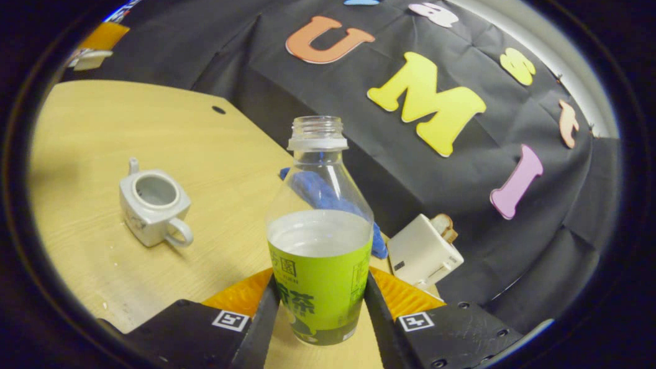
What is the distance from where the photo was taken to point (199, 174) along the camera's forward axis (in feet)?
0.94

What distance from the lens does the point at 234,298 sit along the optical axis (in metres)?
0.08

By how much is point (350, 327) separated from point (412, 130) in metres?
0.63

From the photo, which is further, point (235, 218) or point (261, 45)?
point (261, 45)

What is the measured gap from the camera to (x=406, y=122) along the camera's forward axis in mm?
594

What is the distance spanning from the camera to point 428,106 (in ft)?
1.87

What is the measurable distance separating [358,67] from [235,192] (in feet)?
2.12

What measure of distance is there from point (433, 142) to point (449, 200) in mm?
223

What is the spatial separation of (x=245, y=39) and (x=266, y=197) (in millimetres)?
900

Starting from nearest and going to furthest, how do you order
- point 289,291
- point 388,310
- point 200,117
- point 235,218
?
point 388,310
point 289,291
point 235,218
point 200,117

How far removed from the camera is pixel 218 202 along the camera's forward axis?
0.27m

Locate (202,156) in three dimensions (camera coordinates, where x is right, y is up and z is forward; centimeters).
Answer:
(-24.8, 6.3, 33.2)

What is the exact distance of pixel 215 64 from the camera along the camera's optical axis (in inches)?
26.88

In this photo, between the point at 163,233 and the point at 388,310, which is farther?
the point at 163,233

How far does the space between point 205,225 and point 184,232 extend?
86mm

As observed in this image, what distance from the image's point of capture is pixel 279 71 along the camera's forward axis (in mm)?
660

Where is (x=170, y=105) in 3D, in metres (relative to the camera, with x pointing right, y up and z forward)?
(-0.437, 0.247, 0.378)

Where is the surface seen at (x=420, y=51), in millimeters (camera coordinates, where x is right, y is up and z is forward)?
(371, 598, 552)

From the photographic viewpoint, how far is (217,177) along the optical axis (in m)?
0.31

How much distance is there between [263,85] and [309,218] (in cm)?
79.3

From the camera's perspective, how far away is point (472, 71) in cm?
50.7

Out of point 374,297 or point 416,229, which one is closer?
point 374,297

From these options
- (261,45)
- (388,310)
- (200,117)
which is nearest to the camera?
(388,310)
